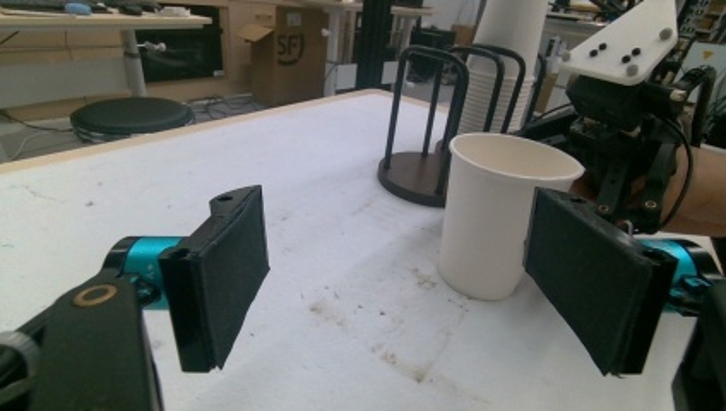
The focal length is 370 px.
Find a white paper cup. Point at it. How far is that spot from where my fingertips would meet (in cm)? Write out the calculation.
Where the fingertips would meet: at (394, 230), depth ≈ 11.4 cm
White paper cup: at (476, 268), depth ≈ 23.1 cm
Ahead = object depth - fingertip depth = 23.1 - 11.4 = 11.7 cm
Right of the fingertips ≈ 6.1 cm
Down from the fingertips ≈ 3.1 cm
Distance = sqrt(ahead^2 + right^2 + down^2) = sqrt(11.7^2 + 6.1^2 + 3.1^2) = 13.6 cm
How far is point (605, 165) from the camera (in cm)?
24.0
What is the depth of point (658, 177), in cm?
21.2
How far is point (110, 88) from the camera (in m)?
1.74
